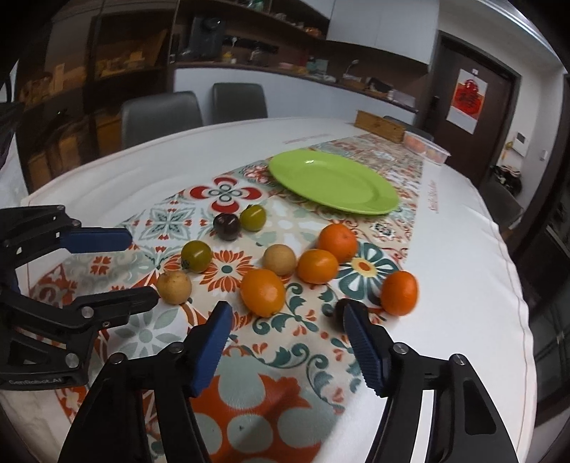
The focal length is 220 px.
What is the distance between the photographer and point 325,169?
383 mm

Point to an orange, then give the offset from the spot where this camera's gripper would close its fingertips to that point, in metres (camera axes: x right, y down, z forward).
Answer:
(263, 292), offset (-0.018, -0.004, 0.019)

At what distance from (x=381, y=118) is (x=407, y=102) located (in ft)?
3.998

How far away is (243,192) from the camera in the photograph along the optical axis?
0.289 metres

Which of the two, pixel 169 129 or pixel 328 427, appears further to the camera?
pixel 169 129

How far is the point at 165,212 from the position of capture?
233 mm

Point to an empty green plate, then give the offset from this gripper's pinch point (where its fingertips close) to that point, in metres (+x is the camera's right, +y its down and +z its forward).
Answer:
[333, 181], offset (0.075, -0.144, 0.223)

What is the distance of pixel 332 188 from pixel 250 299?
9.42 inches

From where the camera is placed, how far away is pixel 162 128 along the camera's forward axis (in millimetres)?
708

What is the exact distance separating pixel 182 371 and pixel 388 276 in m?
0.169

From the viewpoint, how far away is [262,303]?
14.7 cm

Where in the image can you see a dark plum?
(338,309)

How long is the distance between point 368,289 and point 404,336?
0.190 feet

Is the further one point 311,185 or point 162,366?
point 311,185

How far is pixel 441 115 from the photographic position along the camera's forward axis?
156.5cm

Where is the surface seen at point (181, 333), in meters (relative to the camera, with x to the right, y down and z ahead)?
(-0.077, 0.063, 0.135)

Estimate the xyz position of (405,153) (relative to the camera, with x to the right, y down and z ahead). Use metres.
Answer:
(0.485, -0.382, 0.763)

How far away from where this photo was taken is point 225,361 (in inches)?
5.05

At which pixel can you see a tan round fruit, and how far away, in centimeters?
[174, 287], 13.8 centimeters

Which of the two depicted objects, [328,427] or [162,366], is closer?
[162,366]

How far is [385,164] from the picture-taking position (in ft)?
1.767
